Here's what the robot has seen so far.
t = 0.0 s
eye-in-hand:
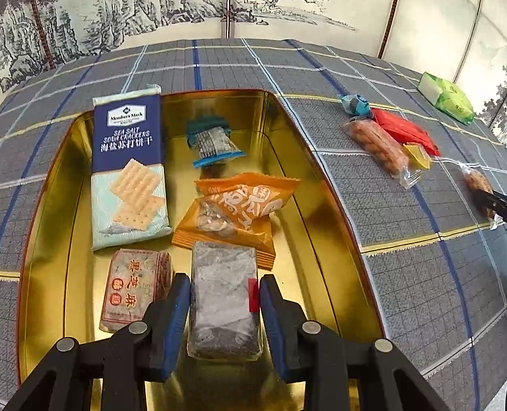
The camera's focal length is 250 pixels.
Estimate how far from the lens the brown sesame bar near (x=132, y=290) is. 11.4 centimetres
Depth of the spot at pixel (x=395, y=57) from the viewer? 63.5 centimetres
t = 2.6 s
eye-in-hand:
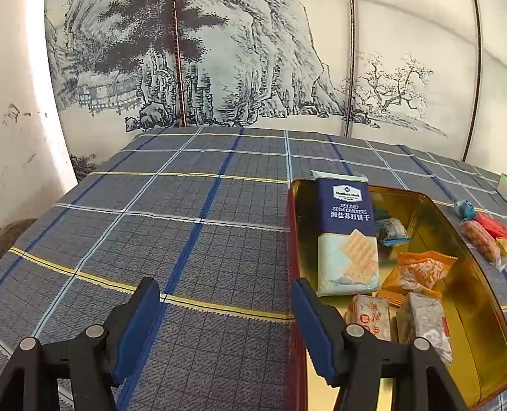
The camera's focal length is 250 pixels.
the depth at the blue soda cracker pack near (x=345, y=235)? 20.3 centimetres
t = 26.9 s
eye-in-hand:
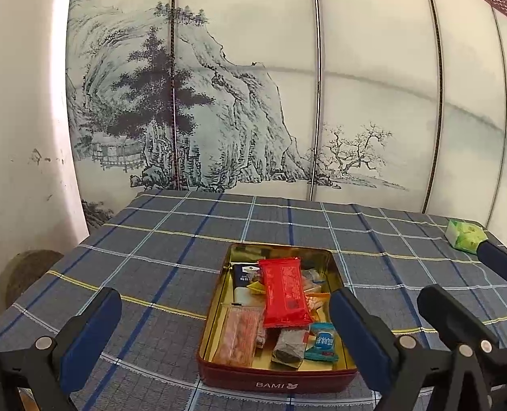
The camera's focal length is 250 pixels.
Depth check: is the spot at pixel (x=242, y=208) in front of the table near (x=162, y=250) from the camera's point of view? no
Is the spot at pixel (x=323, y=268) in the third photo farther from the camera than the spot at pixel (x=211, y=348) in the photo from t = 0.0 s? yes
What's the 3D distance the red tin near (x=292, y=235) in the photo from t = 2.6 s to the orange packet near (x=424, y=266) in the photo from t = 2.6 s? 12.5 centimetres
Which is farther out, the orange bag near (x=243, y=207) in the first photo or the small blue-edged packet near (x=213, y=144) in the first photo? the small blue-edged packet
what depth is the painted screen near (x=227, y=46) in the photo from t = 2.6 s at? 57.8 centimetres
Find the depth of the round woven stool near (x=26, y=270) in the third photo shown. 57.8 centimetres
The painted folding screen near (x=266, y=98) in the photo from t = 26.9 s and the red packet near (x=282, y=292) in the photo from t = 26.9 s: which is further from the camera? the painted folding screen
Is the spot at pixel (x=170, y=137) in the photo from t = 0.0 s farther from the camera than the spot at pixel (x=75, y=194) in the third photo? no
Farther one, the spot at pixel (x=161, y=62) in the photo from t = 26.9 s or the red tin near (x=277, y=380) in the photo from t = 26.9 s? the spot at pixel (x=161, y=62) in the photo from t = 26.9 s
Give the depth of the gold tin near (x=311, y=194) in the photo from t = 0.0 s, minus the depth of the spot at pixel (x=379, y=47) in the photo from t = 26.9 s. -50.8 centimetres
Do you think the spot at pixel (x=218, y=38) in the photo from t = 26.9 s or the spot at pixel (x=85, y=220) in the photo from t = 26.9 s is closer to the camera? the spot at pixel (x=218, y=38) in the photo from t = 26.9 s
